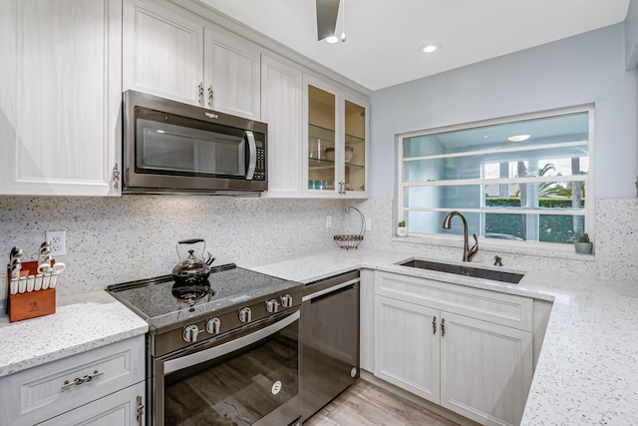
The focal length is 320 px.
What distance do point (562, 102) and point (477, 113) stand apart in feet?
1.74

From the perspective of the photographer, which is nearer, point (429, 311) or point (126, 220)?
point (126, 220)

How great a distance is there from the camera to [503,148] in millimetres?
2467

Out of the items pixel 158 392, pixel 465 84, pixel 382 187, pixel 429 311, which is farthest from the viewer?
pixel 382 187

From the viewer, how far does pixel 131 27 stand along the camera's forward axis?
4.84 ft

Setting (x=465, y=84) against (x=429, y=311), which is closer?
(x=429, y=311)

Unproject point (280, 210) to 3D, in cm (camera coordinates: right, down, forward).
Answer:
(-32, -2, 261)

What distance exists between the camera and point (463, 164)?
8.80 feet

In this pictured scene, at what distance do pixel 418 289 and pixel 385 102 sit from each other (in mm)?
1783

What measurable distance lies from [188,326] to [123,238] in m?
0.77

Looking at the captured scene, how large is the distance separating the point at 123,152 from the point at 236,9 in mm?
994

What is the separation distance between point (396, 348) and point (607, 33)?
95.3 inches

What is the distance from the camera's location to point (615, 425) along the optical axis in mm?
668

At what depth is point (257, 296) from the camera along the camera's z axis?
1.56 meters

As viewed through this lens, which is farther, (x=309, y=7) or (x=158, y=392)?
(x=309, y=7)

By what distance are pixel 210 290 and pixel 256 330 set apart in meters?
0.33

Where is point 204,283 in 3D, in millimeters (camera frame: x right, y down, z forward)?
(-641, 398, 1775)

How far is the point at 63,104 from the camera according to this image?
4.29 ft

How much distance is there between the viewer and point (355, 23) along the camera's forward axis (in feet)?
6.16

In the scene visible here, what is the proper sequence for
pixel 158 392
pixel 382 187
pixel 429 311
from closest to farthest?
pixel 158 392, pixel 429 311, pixel 382 187

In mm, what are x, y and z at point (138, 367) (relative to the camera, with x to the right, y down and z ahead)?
(-689, 589, 1204)

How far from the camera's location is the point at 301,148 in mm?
2352

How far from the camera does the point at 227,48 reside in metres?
1.86
